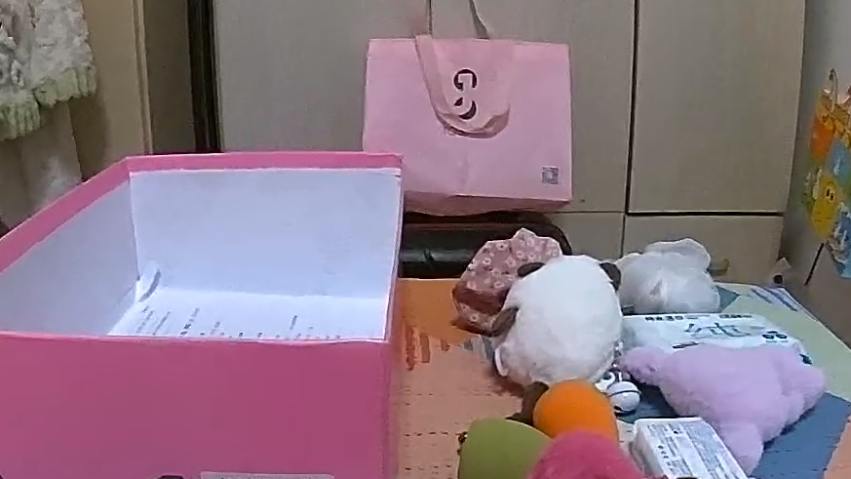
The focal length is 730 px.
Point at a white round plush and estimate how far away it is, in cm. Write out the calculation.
Pixel: (567, 325)
Edges: (514, 321), (621, 317)
Size in the image = √((621 - 514)² + (321 - 317)²) = 107 px
Real size ≈ 6.1 cm
Distance = focal length · real size / size in the image = 730 · 6.1 / 107 = 41.6 cm
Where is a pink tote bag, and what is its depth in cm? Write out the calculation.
Pixel: (475, 114)
Edges: (365, 78), (569, 81)
Size in the image = √((569 - 365)² + (81 - 78)²) = 204 px
Real size ≈ 31.5 cm
Distance = focal length · real size / size in the image = 730 · 31.5 / 204 = 112.7 cm
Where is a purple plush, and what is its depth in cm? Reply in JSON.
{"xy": [752, 391], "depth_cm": 35.9}
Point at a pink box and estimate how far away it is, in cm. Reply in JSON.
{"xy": [194, 316], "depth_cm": 50.0}
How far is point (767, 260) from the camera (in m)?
1.350
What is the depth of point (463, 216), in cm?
114.2
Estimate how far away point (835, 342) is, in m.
0.489
